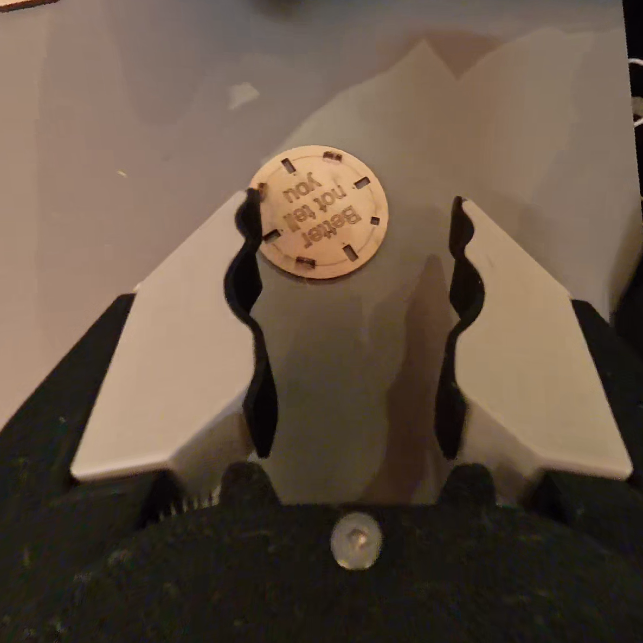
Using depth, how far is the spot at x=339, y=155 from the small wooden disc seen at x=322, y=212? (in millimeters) about 24 mm
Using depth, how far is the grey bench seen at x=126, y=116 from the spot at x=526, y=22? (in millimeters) about 189 mm
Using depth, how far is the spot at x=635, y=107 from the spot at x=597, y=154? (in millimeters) about 111 mm
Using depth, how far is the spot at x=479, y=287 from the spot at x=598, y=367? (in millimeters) about 28 mm
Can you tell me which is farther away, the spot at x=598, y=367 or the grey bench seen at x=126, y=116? the grey bench seen at x=126, y=116
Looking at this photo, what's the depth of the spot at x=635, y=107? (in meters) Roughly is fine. about 0.24 m
